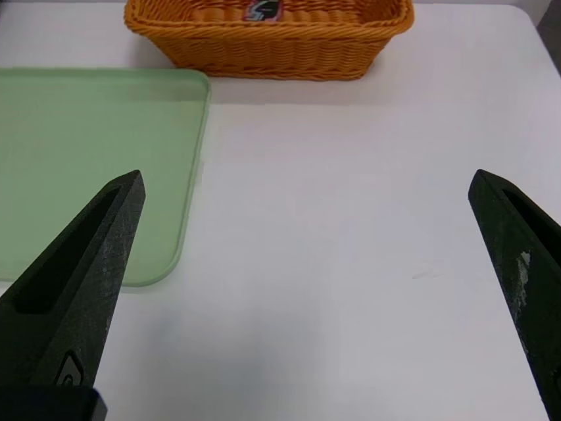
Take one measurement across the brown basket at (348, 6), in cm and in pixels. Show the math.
Physical size ≈ 28.1 cm
Edges: (125, 21), (412, 21)
Apparent size = 412 - 125 = 287 px
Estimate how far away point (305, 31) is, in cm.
40.5
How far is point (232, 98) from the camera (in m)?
0.477
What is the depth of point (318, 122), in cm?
45.2
